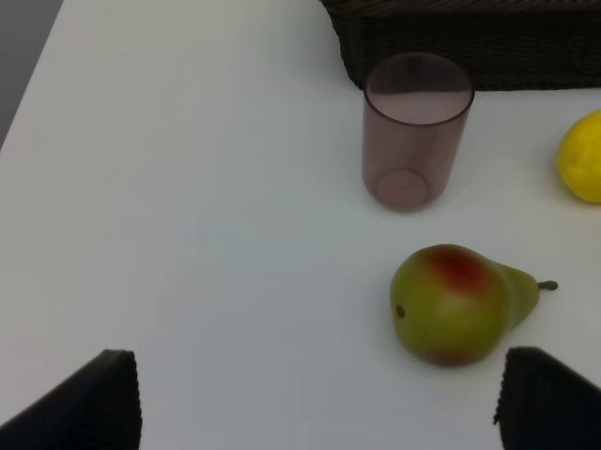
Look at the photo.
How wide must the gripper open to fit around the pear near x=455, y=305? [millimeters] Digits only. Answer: 62
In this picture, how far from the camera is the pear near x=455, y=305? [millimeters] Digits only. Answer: 276
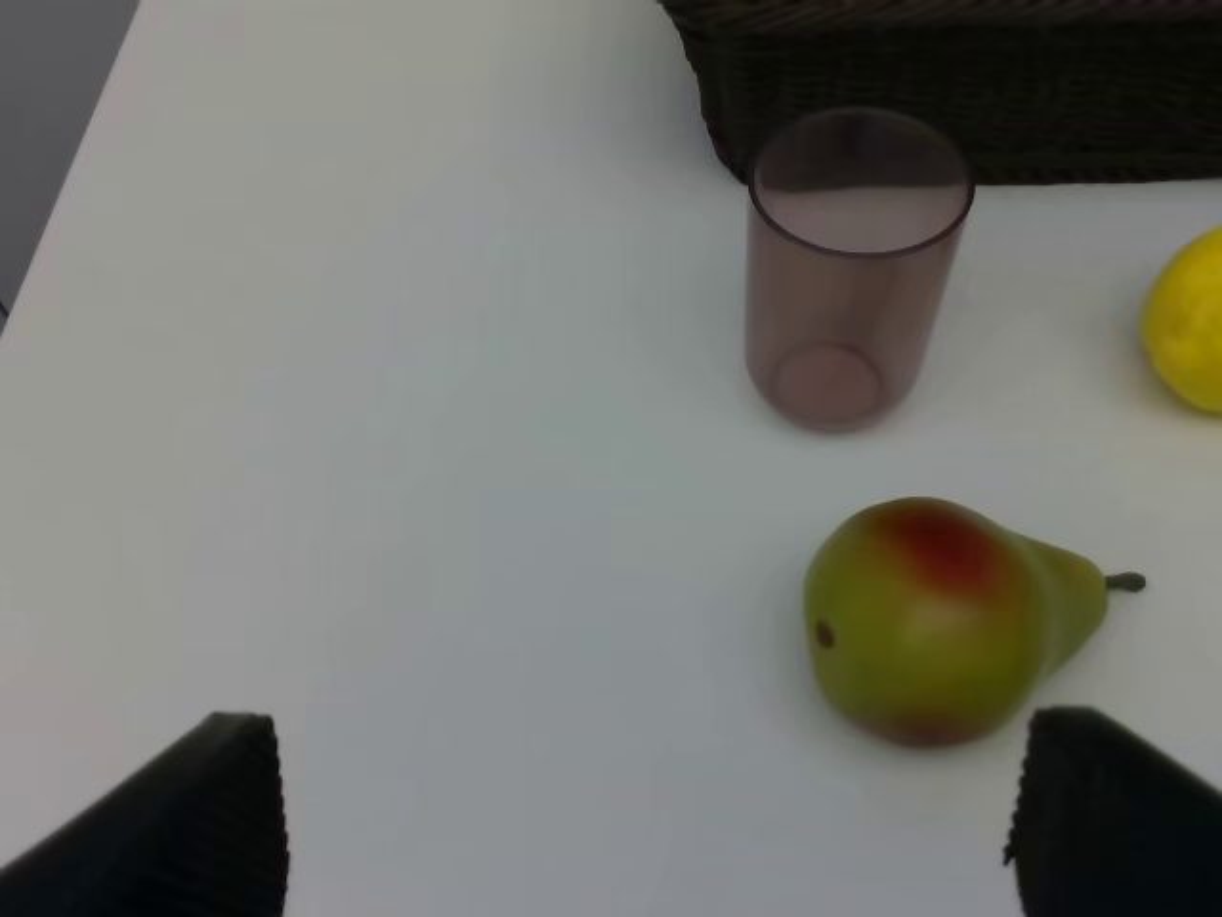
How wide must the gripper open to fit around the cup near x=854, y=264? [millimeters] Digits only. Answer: 66
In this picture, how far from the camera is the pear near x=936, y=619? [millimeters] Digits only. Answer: 317
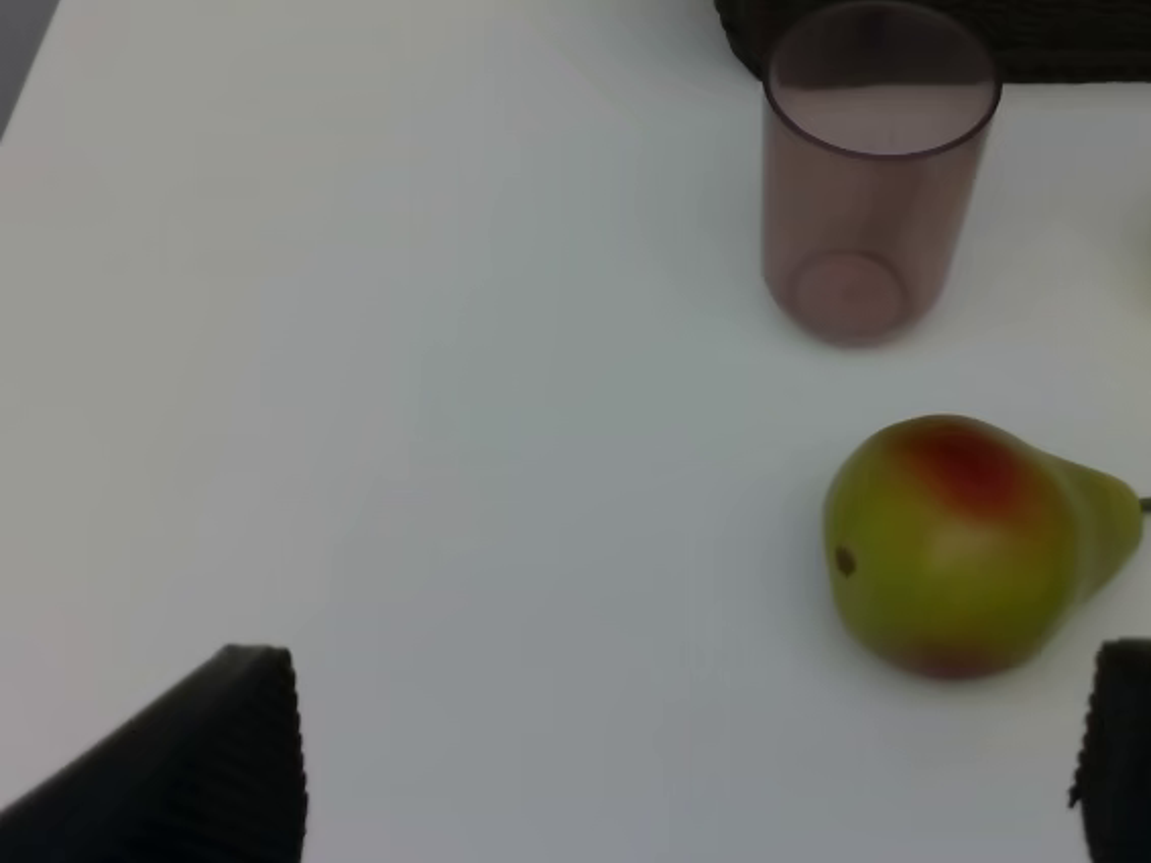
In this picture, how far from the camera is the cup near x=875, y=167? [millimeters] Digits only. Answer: 301
